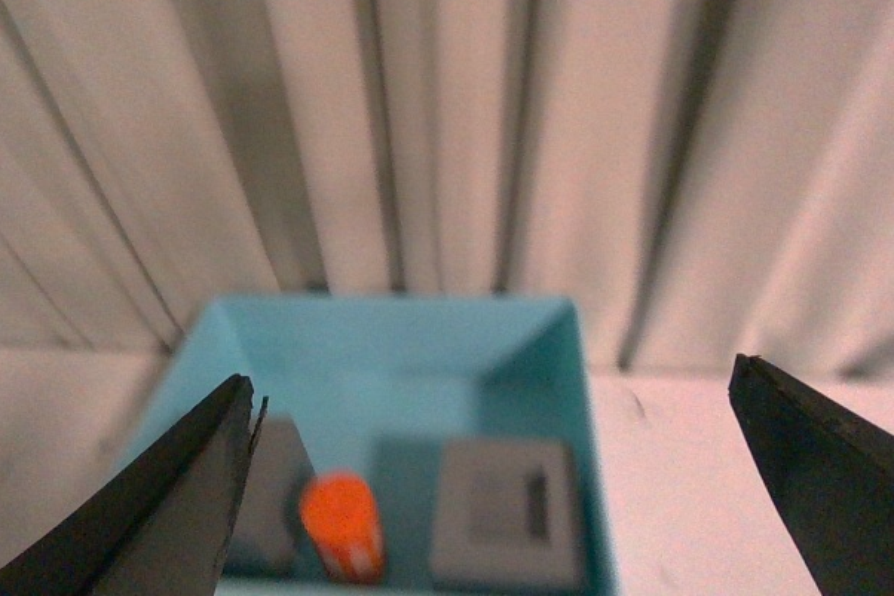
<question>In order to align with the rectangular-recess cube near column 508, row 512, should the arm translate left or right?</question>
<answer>right</answer>
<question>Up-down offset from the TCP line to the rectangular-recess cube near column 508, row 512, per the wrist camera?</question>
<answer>down by 24.5 cm</answer>
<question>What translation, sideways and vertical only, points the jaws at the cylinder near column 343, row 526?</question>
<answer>left by 5.3 cm; down by 24.7 cm</answer>
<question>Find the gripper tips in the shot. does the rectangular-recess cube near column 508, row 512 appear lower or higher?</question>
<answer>lower</answer>
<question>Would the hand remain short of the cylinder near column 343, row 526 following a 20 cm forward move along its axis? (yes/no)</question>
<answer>no</answer>
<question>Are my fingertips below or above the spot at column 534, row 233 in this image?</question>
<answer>below</answer>
